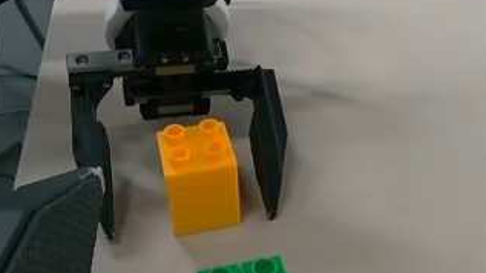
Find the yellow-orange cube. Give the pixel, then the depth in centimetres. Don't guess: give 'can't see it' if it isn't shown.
(197, 174), 24.2 centimetres
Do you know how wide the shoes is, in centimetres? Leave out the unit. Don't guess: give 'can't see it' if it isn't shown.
can't see it
